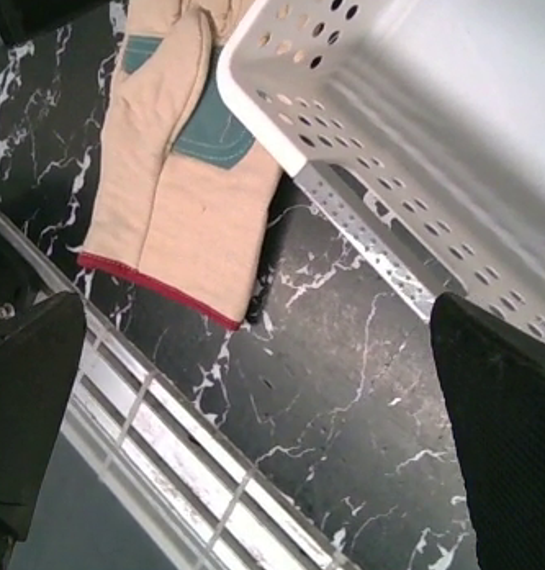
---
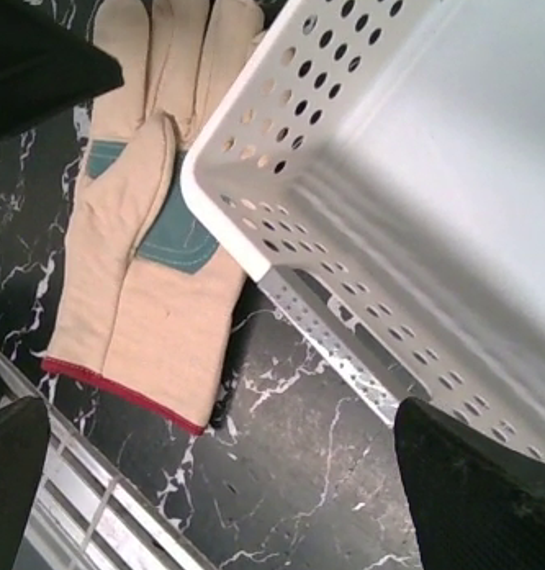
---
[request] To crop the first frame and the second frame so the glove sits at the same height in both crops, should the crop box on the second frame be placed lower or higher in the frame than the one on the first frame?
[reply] lower
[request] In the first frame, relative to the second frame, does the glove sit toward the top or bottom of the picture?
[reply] top
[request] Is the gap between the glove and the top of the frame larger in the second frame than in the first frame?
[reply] yes
